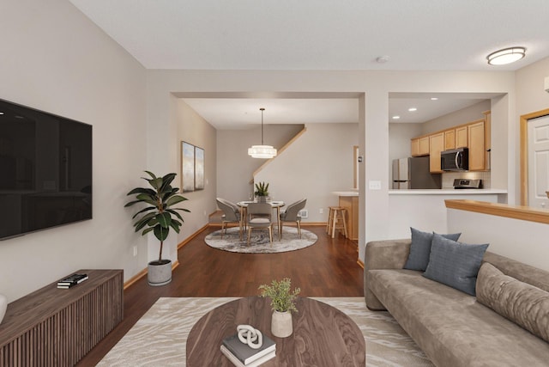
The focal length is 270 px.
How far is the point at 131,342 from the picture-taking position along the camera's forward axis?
6.79 ft

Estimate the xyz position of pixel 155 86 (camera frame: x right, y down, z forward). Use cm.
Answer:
(-161, -131, 368)

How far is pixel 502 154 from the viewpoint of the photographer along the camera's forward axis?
3.93m

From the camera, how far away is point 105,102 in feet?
9.07

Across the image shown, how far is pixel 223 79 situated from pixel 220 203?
8.36 ft

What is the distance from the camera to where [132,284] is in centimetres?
322

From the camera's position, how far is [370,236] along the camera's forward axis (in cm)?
371

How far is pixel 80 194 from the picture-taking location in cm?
230

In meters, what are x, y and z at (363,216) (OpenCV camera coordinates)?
(1.25, 0.46, 3.83)

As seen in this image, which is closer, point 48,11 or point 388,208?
point 48,11

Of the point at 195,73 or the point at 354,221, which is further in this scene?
the point at 354,221

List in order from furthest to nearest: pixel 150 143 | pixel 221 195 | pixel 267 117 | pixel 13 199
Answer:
1. pixel 221 195
2. pixel 267 117
3. pixel 150 143
4. pixel 13 199

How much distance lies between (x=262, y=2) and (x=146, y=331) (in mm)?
2893

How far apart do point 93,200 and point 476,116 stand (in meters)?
6.43

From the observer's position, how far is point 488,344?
4.34 feet

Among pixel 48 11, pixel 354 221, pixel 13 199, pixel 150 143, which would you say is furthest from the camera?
pixel 354 221

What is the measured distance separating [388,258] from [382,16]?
222cm

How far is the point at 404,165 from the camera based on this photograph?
661 cm

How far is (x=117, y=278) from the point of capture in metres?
2.30

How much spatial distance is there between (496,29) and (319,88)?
190 centimetres

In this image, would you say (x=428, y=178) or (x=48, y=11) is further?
(x=428, y=178)

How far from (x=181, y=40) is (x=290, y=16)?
4.03 ft

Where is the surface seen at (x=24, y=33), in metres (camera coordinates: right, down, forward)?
(-1.71, -1.03, 1.86)
